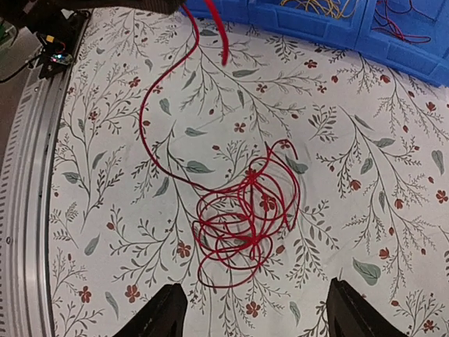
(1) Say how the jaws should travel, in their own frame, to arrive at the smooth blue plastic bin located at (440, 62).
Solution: Right 23.8 centimeters, up 8.8 centimeters, forward 22.6 centimeters.
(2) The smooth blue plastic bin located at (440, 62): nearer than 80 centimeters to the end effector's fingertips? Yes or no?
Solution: Yes.
